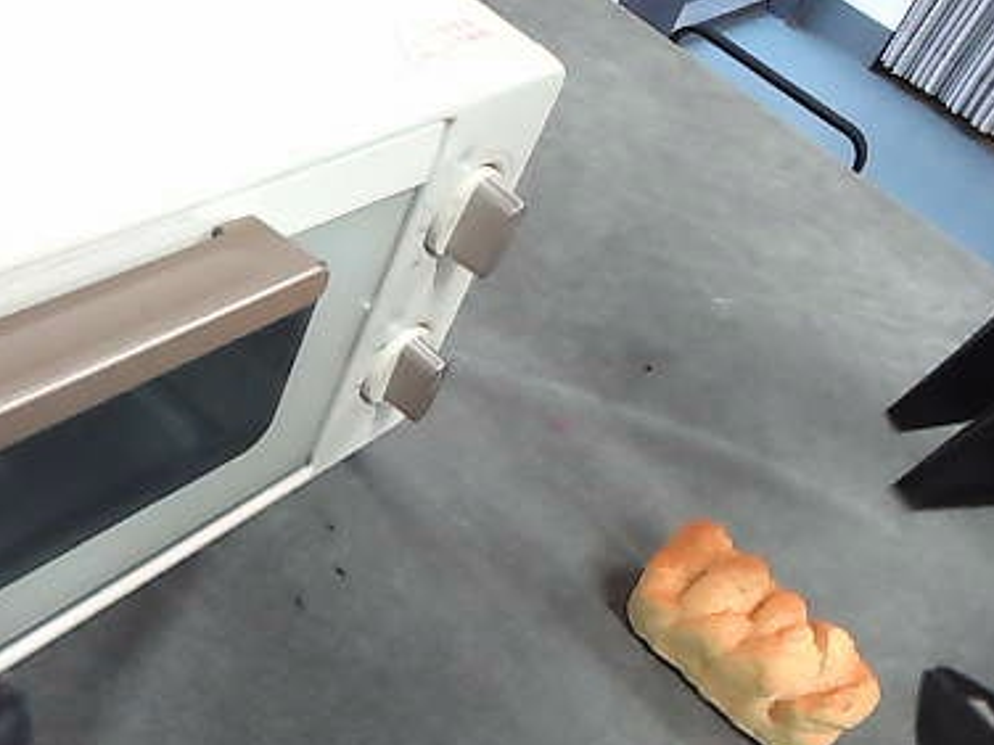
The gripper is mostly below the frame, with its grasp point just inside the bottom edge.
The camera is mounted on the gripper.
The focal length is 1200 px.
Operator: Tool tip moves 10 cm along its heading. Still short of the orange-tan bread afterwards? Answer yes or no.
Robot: Yes.
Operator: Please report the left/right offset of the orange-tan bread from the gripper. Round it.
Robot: Right by 12 cm.
